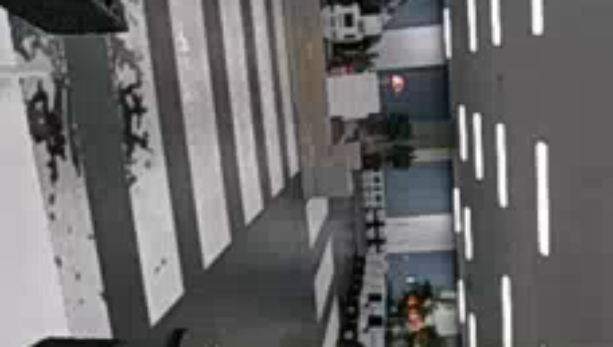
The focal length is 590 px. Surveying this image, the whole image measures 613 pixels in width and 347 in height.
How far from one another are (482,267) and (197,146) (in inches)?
328.21

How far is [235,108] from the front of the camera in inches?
158.96

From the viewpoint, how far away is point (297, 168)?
20.827ft

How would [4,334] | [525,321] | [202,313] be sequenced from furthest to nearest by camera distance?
1. [525,321]
2. [202,313]
3. [4,334]

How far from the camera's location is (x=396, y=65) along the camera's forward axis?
513.60 inches

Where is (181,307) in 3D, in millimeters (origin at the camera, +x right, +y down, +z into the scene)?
(-605, 656, 2852)

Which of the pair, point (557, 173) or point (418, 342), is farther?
point (418, 342)

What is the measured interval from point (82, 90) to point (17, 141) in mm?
1669

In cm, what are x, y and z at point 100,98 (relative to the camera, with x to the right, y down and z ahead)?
(-77.0, -28.2, 223.1)

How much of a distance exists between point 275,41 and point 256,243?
2184mm

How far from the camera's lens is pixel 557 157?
18.269 ft

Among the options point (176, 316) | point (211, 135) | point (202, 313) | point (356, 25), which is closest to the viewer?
point (176, 316)

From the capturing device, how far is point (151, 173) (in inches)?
104.18

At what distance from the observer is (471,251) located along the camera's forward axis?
38.765 feet

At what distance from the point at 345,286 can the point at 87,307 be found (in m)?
8.45

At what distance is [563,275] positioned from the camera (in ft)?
18.29

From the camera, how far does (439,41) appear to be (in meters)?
12.75

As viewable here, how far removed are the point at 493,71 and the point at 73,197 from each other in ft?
25.04

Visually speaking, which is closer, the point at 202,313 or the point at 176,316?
the point at 176,316

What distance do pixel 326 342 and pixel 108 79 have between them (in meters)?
5.99

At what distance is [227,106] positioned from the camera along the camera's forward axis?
153.40 inches

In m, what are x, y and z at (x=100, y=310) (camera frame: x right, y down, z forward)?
(-0.734, 0.493, 2.109)
